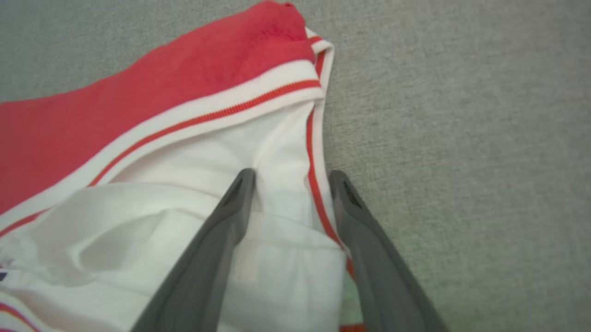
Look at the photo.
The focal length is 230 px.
Question: How far into the scene is the point at 433,135, counting from the camera?
Answer: 9.5 centimetres.

Question: Looking at this photo, what's the depth of the point at 207,281?
Answer: 6.2 centimetres.

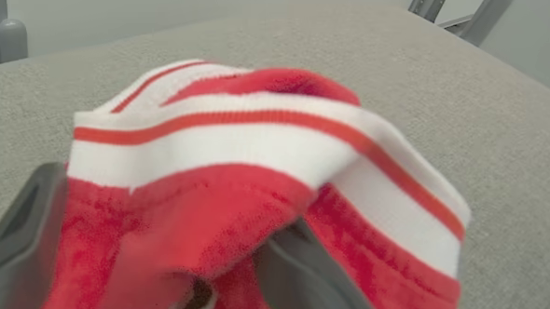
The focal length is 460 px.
Question: How far into the scene is the point at 542,283, counting from the camera?
Answer: 29.6 centimetres.

Question: Looking at this photo, what's the depth of the point at 470,122?
Answer: 40.7 centimetres.

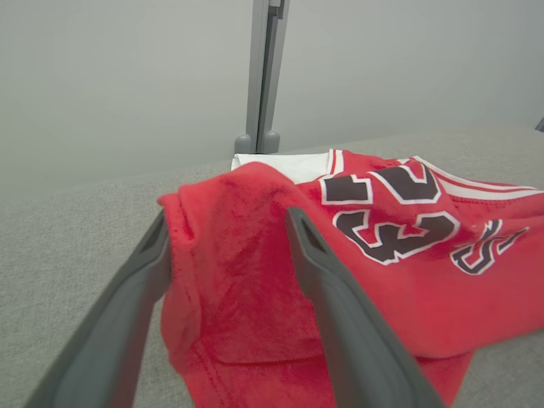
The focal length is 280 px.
Question: How far into the scene is the point at 351,291, counting from the camera?
Answer: 7.2 centimetres.

Question: Looking at this photo, what's the depth of the point at 66,394?
Answer: 4.6 centimetres.

